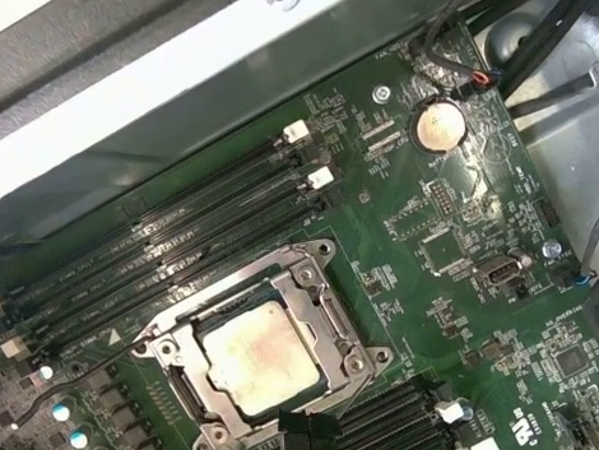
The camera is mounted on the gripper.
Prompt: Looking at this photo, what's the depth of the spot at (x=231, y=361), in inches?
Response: 8.7 inches.

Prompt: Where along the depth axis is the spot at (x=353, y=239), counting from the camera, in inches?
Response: 8.9 inches.

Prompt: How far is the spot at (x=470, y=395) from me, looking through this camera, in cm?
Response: 23.5 centimeters.

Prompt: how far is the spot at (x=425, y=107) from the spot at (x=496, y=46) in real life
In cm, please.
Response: 5.2 centimeters.

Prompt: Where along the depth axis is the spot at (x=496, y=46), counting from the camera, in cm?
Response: 23.3 centimeters.

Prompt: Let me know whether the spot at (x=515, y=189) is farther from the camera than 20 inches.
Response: No.

